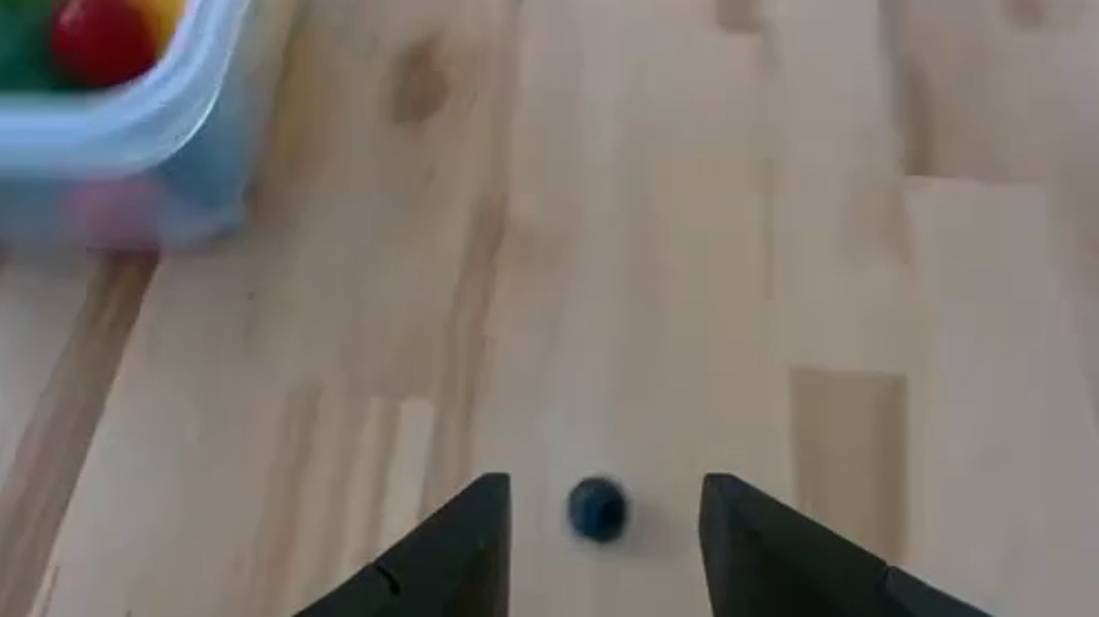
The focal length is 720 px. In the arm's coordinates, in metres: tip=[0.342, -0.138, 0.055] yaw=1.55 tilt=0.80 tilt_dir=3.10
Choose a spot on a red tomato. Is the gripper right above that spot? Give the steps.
Red tomato: at (101, 34)
Going straight down, the gripper lands at: (593, 591)
Offset right in the picture ≈ -0.128 m
Offset up in the picture ≈ 0.132 m
Picture right, in the arm's axes = (cos(yaw), sin(yaw)) = (cos(1.55), sin(1.55)) = (0.021, 1.000)
Picture up, in the arm's axes = (-sin(yaw), cos(yaw)) = (-1.000, 0.021)
Move = offset right × picture right + offset up × picture up = -0.128 × (0.021, 1.000) + 0.132 × (-1.000, 0.021) = (-0.135, -0.125) m
Target = tip + move = (0.342, -0.138) + (-0.135, -0.125) = (0.207, -0.263) m
Length of the move = √((-0.135)² + (-0.125)²) = 0.184 m
Lined up (within 0.02 m)? 0.184 ≥ 0.02, so no
